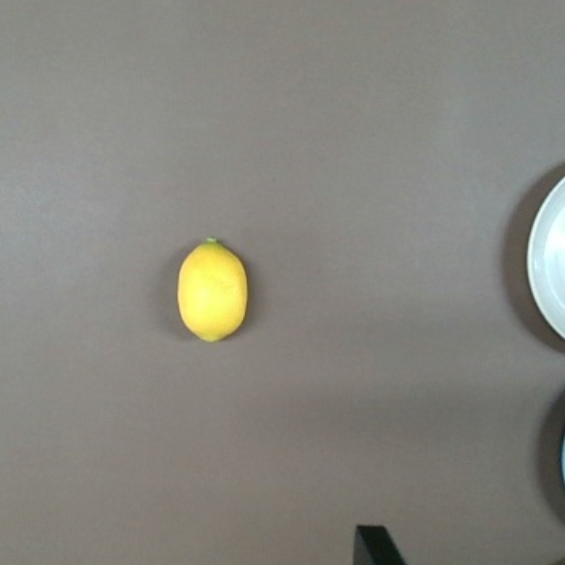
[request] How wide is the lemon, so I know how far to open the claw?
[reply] 6 centimeters
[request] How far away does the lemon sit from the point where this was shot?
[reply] 54 centimeters
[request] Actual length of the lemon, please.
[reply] 9 centimeters
